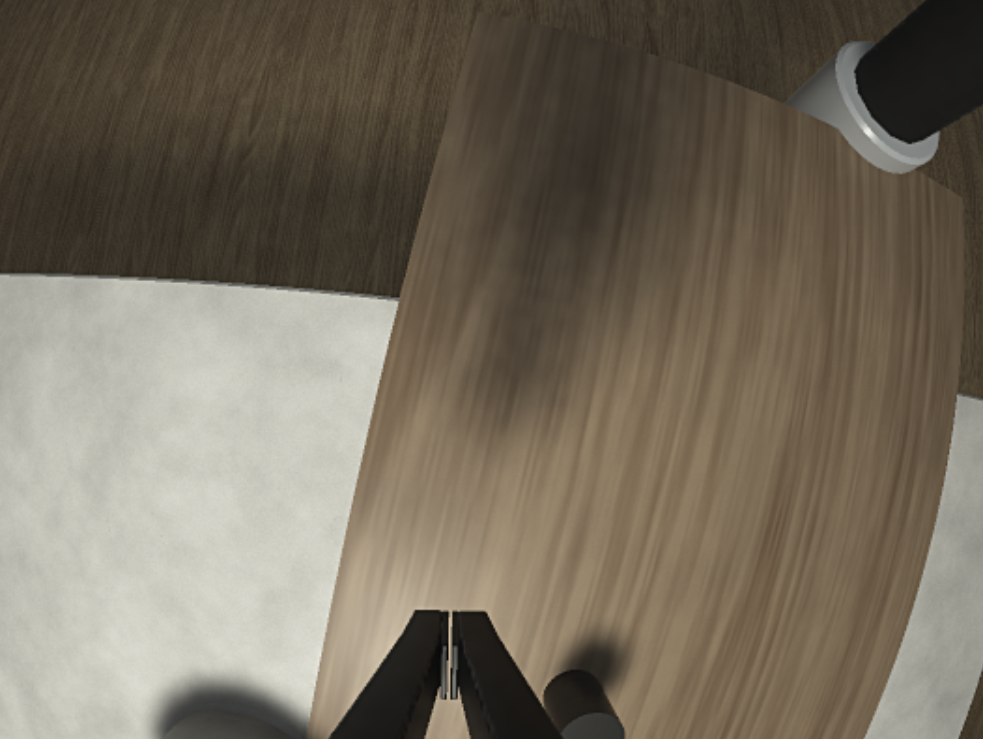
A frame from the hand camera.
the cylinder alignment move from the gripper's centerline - 5.7 centimeters right, 7.1 centimeters down.
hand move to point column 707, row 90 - 14.4 centimeters right, 24.0 centimeters up, 12.3 centimeters forward.
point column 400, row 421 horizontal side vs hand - Left.
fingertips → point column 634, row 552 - 14.7 centimeters.
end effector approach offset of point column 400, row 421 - 11.8 centimeters.
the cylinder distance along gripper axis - 6.8 centimeters.
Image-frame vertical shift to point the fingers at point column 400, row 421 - Up.
